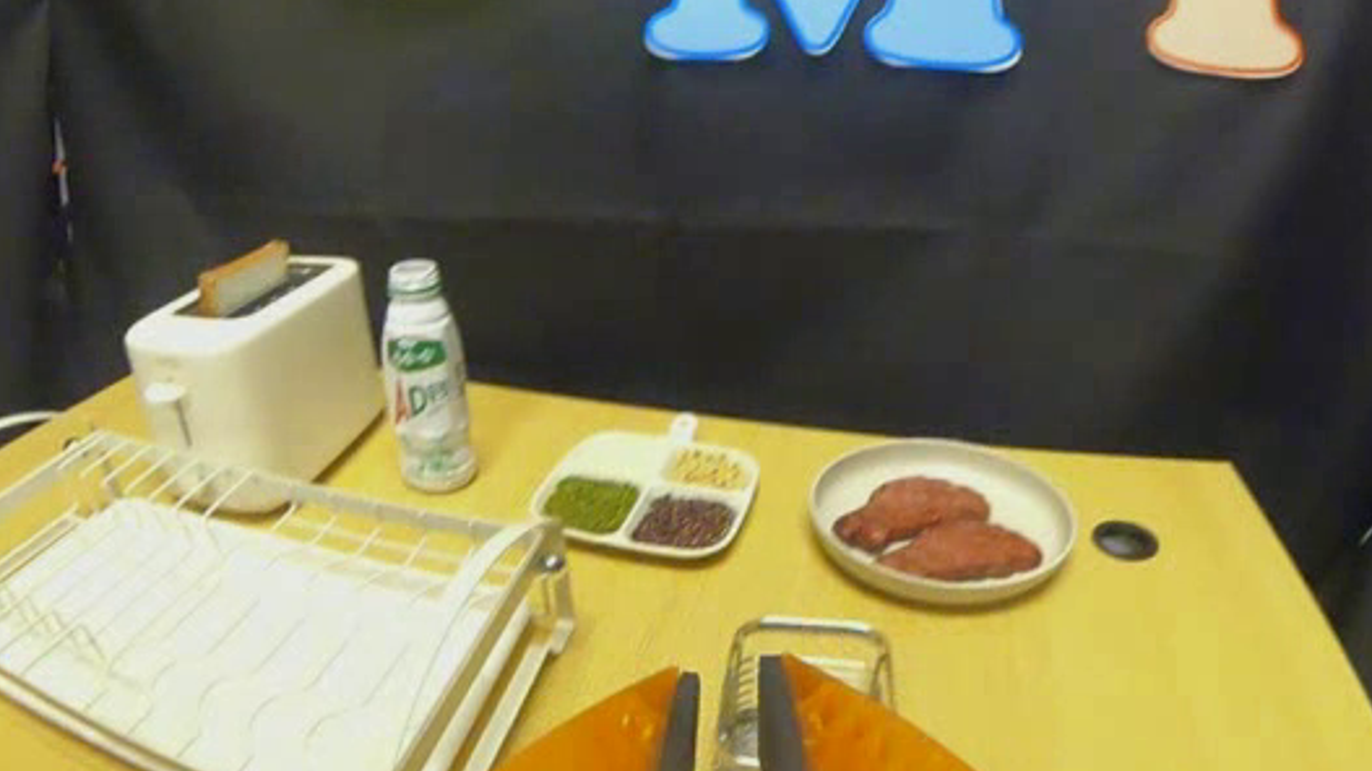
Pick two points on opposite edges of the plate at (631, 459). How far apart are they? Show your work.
Real size: about 15.8 cm
Edges: (556, 465), (751, 501)
Size in the image = sqrt((751 - 556)^2 + (501 - 465)^2) = 198 px
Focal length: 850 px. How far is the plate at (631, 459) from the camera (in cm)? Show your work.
Depth = focal length * real size / size in the image = 850 * 15.8 / 198 = 67.8 cm
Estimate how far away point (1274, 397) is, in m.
0.77
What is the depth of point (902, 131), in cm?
74.3
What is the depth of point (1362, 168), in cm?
67.5
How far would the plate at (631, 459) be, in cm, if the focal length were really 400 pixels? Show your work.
Depth = focal length * real size / size in the image = 400 * 15.8 / 198 = 31.9 cm
